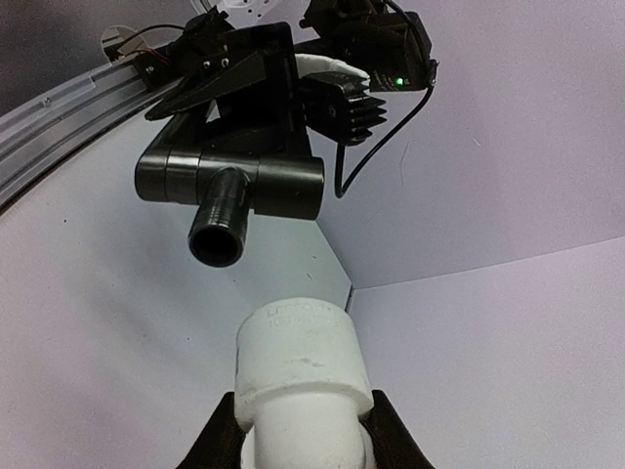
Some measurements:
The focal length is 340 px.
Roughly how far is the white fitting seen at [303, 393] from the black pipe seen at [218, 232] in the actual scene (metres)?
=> 0.065
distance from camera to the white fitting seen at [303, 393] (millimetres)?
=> 72
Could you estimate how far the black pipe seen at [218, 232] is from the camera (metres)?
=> 0.116
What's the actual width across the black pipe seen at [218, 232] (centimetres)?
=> 1.8
